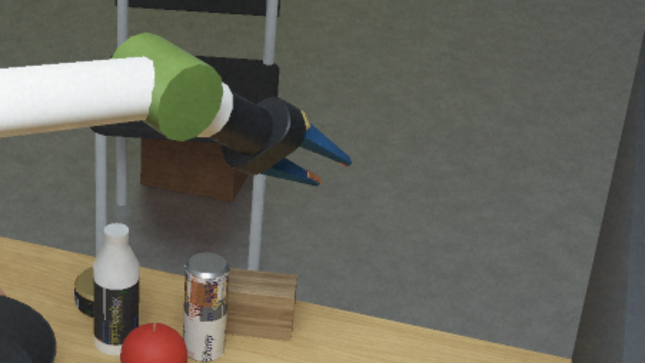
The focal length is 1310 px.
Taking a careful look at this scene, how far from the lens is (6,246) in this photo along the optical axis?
1.801 meters

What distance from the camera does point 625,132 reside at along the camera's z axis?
57.75 inches

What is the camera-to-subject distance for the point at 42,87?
1.125 metres

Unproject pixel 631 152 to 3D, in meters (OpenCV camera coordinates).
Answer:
(0.299, -0.029, 1.304)

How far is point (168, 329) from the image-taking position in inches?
61.21

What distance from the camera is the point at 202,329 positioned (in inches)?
62.64

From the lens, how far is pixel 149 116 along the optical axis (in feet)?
4.008

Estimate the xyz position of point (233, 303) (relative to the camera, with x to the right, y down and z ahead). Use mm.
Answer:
(-112, 154, 1649)

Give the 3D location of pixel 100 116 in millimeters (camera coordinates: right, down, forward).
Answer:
(-201, -59, 1178)

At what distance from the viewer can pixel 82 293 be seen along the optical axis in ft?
5.469

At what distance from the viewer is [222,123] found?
129.1cm

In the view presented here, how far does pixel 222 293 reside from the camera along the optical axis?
1.576 metres
